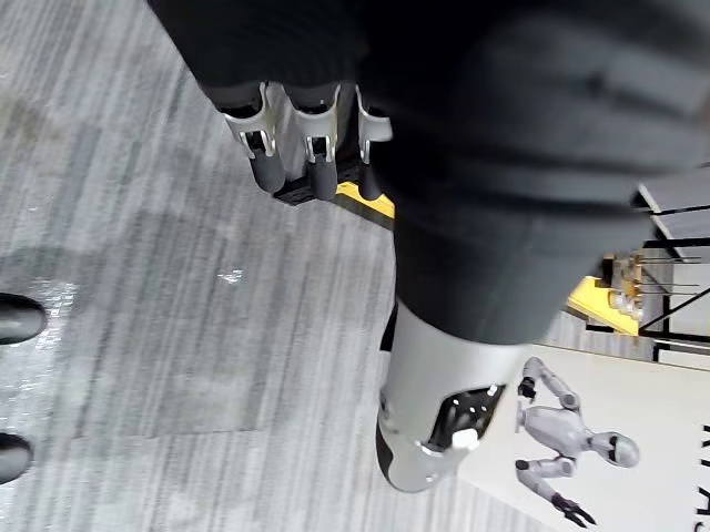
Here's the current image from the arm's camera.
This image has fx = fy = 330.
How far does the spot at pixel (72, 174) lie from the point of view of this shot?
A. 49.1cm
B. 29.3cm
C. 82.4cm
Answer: A.
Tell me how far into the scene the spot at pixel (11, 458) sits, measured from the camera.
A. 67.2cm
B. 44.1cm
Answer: B.
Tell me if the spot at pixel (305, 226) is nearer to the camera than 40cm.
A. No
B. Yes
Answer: A.
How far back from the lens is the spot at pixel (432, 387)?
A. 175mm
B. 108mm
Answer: B.
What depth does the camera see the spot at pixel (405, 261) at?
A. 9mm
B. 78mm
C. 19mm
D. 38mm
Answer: B.
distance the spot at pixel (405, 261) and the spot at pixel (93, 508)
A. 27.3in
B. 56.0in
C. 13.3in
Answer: A.
